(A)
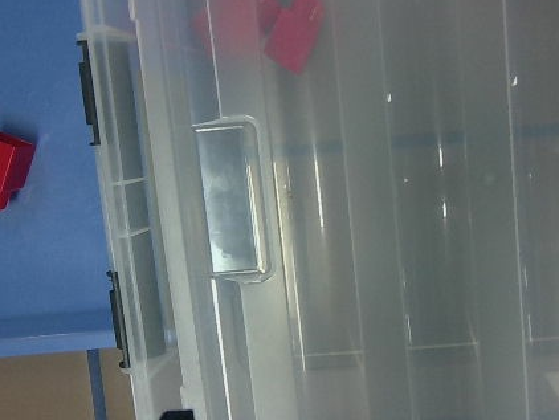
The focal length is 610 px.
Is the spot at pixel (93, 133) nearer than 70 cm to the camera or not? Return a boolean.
true
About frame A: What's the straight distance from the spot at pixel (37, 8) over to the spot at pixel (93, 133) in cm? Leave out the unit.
23.0
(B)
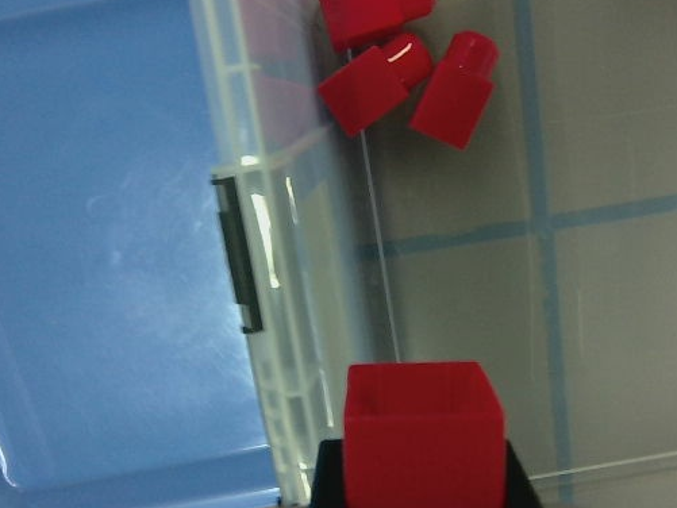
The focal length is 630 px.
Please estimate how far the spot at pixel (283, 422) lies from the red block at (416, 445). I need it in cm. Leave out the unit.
9.7
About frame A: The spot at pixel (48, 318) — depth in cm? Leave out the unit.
52.0
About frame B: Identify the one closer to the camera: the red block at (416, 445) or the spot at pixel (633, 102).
red block at (416, 445)
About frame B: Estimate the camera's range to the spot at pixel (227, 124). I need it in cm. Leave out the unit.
19.3
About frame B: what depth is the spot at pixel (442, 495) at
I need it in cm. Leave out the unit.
12.4
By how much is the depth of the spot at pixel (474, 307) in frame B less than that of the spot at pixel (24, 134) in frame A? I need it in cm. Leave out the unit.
12.0
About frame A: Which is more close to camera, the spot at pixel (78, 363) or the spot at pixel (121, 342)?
spot at pixel (121, 342)
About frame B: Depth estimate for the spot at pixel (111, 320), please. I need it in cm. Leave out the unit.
38.8
